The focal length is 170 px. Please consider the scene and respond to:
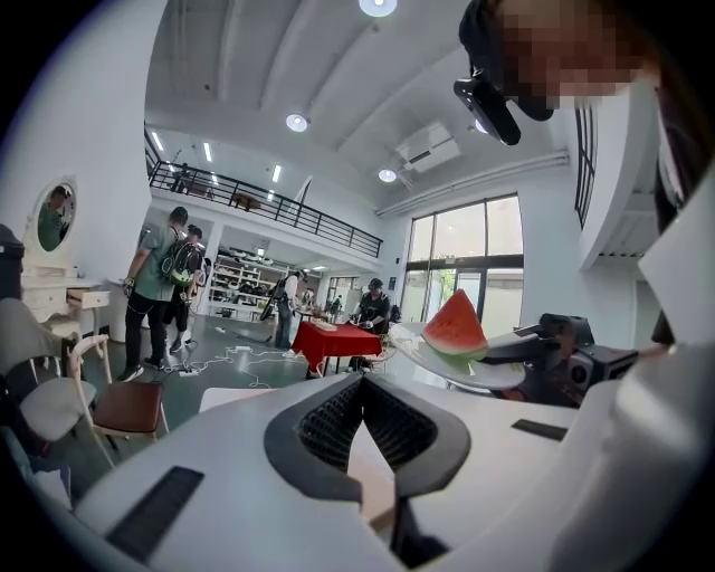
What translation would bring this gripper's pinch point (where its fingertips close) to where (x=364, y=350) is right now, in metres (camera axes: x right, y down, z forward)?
(0.043, 0.607, 1.644)

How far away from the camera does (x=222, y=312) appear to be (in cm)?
411.4

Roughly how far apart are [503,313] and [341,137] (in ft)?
22.223

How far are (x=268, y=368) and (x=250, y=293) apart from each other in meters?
2.904

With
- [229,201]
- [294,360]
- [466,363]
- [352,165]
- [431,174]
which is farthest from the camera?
[352,165]

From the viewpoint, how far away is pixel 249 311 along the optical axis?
4.549 meters

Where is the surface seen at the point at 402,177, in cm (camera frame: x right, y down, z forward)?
(132.2, -347.5, 459.1)

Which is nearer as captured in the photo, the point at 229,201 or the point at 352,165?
the point at 229,201

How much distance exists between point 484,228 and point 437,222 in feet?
5.139

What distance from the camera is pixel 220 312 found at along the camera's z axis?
4.065 meters

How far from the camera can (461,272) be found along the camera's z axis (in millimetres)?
4142

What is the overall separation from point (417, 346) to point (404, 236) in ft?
19.653

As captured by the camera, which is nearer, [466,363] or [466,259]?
[466,363]

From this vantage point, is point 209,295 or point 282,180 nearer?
point 209,295

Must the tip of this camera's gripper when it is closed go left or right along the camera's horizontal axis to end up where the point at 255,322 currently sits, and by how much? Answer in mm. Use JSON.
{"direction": "left", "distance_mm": 2959}

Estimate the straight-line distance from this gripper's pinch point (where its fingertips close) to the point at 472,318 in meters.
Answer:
0.111

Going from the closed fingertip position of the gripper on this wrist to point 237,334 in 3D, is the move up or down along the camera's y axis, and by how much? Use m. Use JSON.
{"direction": "down", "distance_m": 0.858}

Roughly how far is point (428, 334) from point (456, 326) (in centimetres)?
3.3

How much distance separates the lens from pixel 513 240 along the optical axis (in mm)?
3144

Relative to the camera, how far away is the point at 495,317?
129.68 inches

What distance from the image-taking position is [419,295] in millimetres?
5097

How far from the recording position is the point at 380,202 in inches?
245.23

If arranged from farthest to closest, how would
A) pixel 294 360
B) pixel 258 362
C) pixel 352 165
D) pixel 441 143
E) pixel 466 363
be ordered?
pixel 352 165 → pixel 441 143 → pixel 294 360 → pixel 258 362 → pixel 466 363

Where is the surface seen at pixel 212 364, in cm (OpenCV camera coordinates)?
(-181.3, 93.6, 158.6)

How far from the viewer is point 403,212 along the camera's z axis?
5876 millimetres

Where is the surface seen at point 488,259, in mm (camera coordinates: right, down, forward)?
(3195, -728, 3573)

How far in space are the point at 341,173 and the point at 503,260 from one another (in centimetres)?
574.5
